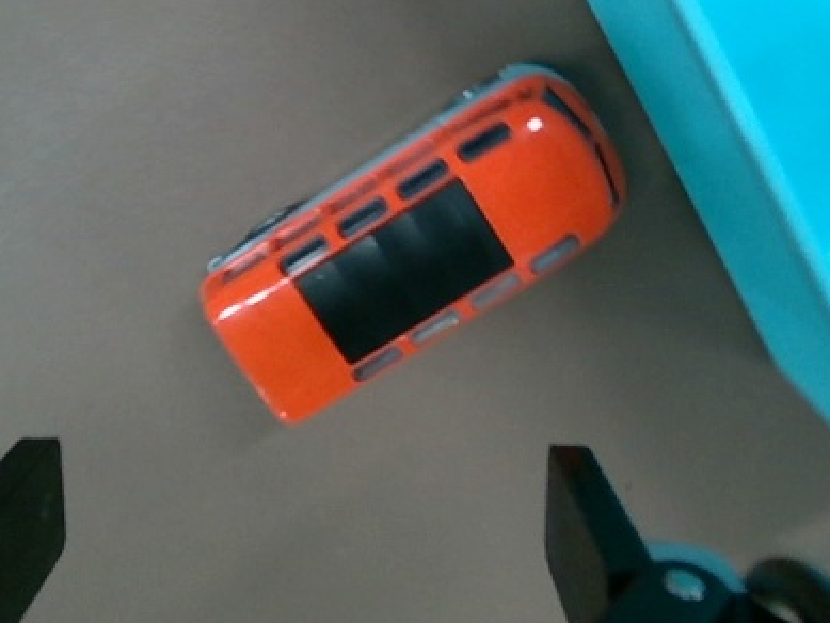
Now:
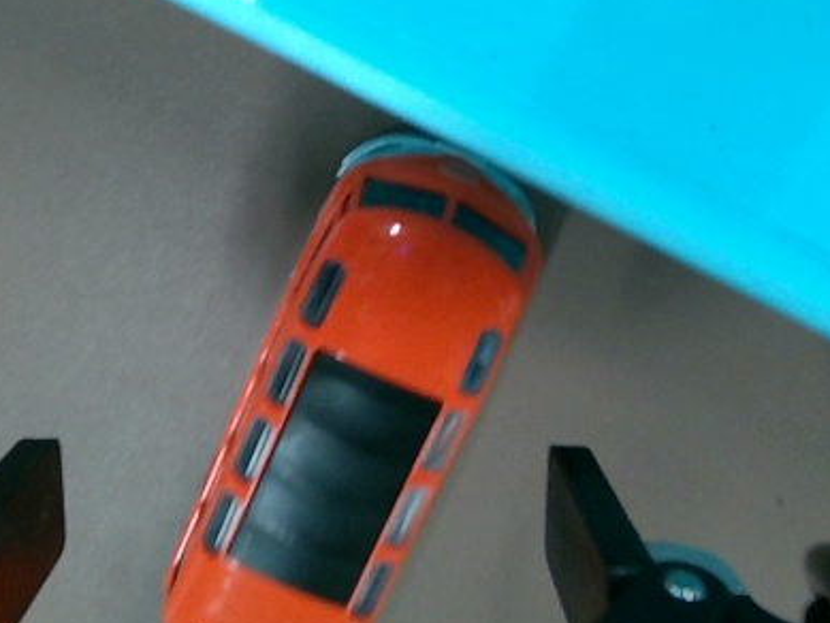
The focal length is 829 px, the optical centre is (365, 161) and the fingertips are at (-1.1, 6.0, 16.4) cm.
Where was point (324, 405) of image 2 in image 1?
[437, 217]
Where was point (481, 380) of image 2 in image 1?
[542, 268]
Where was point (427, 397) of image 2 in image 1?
[508, 254]
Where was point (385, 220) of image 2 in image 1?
[552, 119]
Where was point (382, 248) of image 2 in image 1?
[541, 135]
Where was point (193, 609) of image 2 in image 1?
[237, 296]
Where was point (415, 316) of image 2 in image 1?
[535, 193]
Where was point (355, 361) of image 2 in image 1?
[477, 199]
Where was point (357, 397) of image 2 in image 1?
[462, 225]
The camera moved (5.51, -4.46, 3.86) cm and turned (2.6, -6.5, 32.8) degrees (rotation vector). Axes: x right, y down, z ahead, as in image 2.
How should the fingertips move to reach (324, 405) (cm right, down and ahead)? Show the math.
Same point in image 1: (437, 217)
Lens distortion: small
With the camera's turn undone = (437, 217) rotated by (-2.6, 6.5, -32.8) degrees = (558, 179)
Shift in x = 558 - 324 = 234 px
Pixels from centre = 558 - 365 = 193 px
Depth = (focal length × move right - pixels from centre × move ahead) / shift = (829 × 5.51 - 193 × 3.86) / 234 = (4567.79 - 744.98) / 234 = 3822.81 / 234 = 16.3 cm
Right of the camera = (x - centre x) × depth / focal length = (324 - 365) × 16.3 / 829 = -0.8 cm
Down from the camera = (y - centre y) × depth / focal length = (405 - 161) × 16.3 / 829 = 4.8 cm
Offset = (right, down, depth) - fingertips = (-0.8, 4.8, 16.3) - (-1.1, 6.0, 16.4) = (0.3, -1.2, -0.1) cm
Between the fingers? maybe
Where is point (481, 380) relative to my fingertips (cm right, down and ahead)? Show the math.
Same point in image 1: (542, 268)
Lens distortion: small
With the camera's turn undone = (542, 268) rotated by (-2.6, 6.5, -32.8) degrees = (681, 164)
Shift in y = 164 - 380 = -216 px
Pixels from centre = 164 - 161 = 3 px
Depth = (focal length × move down - pixels from centre × move ahead) / shift = (829 × (-4.46) - 3 × 3.86) / (-216) = (-3697.34 - 11.58) / (-216) = -3708.92 / (-216) = 17.2 cm
Right of the camera = (x - centre x) × depth / focal length = (481 - 365) × 17.2 / 829 = 2.4 cm
Down from the camera = (y - centre y) × depth / focal length = (380 - 161) × 17.2 / 829 = 4.5 cm
Offset = (right, down, depth) - fingertips = (2.4, 4.5, 17.2) - (-1.1, 6.0, 16.4) = (3.5, -1.5, 0.8) cm
Between the fingers? maybe
